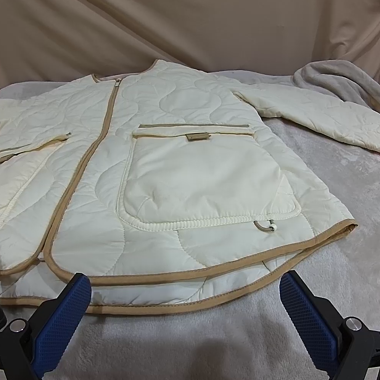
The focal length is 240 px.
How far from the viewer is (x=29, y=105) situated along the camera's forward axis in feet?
1.40

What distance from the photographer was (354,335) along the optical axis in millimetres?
53

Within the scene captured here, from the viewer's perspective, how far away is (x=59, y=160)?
0.804 feet

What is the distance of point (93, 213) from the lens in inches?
6.57

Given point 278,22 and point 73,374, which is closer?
point 73,374

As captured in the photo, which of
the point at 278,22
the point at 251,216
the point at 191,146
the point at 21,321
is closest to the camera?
the point at 21,321

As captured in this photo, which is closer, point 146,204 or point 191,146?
point 146,204

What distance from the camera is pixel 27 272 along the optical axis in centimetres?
12.6

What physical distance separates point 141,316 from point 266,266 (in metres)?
0.09

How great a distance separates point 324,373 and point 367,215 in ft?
0.62

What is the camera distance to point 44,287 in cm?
12.1

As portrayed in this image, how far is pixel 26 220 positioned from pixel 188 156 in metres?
0.16

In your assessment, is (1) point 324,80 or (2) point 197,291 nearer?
(2) point 197,291

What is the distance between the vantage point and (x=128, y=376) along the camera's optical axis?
3.61 inches

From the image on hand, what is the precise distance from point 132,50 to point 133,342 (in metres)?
0.63

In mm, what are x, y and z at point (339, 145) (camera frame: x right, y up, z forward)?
(263, 83, 353)

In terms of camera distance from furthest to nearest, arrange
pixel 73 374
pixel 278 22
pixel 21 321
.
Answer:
1. pixel 278 22
2. pixel 73 374
3. pixel 21 321

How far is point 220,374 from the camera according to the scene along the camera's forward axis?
0.312ft

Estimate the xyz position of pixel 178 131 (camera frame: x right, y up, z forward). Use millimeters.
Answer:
(-15, 75, 295)

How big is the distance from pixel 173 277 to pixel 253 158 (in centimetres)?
14.8

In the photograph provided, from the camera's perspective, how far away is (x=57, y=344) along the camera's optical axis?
0.205 ft

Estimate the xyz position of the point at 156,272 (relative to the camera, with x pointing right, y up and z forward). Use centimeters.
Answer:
(-1.9, -4.7, 12.9)

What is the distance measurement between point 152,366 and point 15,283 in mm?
108
